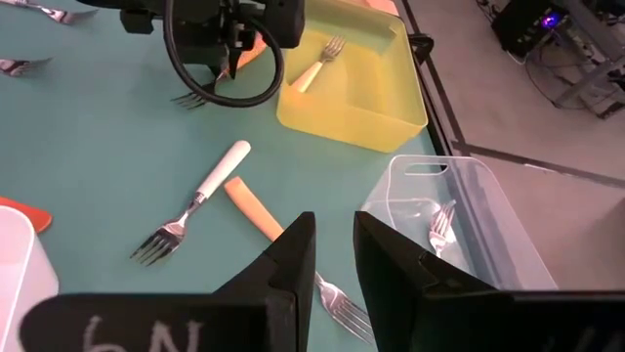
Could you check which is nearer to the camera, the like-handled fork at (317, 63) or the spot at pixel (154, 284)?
The closer one is the spot at pixel (154, 284).
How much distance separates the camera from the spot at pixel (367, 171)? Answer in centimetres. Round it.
Roughly 41cm.
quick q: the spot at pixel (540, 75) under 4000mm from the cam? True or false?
true
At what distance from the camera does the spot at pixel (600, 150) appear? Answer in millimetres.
The camera is 2501mm from the spot at pixel (600, 150).
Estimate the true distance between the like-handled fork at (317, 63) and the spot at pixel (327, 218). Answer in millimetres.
I get 249mm.
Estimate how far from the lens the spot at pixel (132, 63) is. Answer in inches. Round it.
The spot at pixel (132, 63) sits about 15in away.
